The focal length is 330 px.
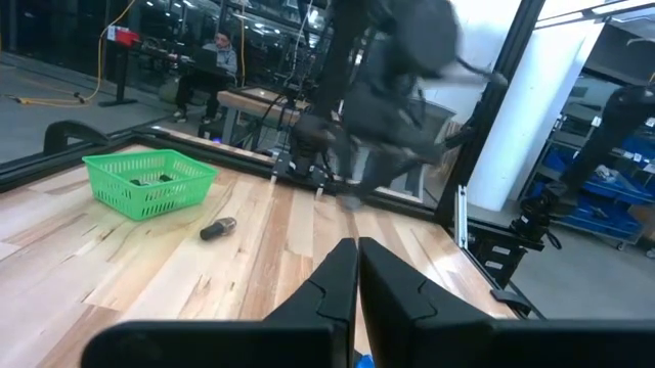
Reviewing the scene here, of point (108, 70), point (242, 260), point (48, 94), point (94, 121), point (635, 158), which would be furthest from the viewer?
point (635, 158)

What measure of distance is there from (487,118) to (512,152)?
3329 millimetres

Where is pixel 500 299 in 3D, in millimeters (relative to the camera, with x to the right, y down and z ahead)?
(275, 180, 528)

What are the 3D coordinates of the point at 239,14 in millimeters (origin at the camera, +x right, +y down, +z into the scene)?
(-951, -1830, 3486)

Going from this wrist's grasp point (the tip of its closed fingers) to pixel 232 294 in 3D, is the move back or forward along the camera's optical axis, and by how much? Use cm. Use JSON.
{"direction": "forward", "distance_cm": 25.7}

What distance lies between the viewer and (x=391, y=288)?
0.069 m

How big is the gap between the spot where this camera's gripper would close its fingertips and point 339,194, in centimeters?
64.8

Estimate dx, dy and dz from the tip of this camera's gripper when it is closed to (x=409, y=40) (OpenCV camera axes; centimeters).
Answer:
(7.1, -16.7, 22.3)

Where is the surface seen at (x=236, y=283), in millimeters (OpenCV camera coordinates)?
(-108, 112, 385)

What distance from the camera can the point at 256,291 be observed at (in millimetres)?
382

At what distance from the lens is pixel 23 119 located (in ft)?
9.481

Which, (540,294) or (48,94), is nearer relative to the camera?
(540,294)

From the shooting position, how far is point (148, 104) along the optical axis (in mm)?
4090

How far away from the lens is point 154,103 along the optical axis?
13.357 feet

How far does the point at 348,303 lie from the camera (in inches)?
2.44

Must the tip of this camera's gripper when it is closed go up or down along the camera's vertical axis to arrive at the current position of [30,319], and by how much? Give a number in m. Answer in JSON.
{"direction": "down", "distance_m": 0.089}

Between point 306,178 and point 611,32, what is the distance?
4719 millimetres

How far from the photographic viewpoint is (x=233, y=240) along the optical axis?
1.537ft

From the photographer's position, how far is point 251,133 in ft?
8.621

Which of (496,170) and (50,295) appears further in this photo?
(496,170)

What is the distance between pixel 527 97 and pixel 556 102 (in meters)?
0.334

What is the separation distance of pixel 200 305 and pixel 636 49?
5.245 metres

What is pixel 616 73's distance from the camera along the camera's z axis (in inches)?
150.70

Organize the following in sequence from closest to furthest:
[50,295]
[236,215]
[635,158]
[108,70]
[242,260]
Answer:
[50,295] → [242,260] → [236,215] → [108,70] → [635,158]

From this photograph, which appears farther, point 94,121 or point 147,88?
point 147,88

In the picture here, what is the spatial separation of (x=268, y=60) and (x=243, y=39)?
0.341 m

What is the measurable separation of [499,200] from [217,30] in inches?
143.95
